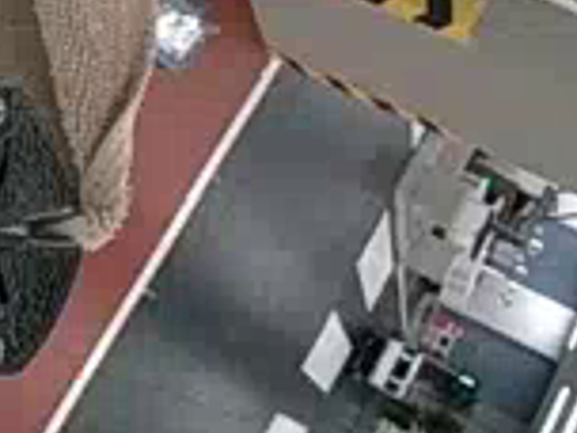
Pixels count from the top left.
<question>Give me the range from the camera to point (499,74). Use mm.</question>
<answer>approximately 2373 millimetres</answer>
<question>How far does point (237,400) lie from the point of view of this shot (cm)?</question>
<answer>approximately 517.7 centimetres</answer>
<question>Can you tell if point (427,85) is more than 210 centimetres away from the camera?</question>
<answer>yes</answer>
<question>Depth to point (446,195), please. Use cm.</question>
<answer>approximately 729.3 centimetres</answer>
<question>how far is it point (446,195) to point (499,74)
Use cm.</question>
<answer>approximately 498.9 centimetres</answer>
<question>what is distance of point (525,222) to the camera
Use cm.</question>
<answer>approximately 1110.0 centimetres</answer>
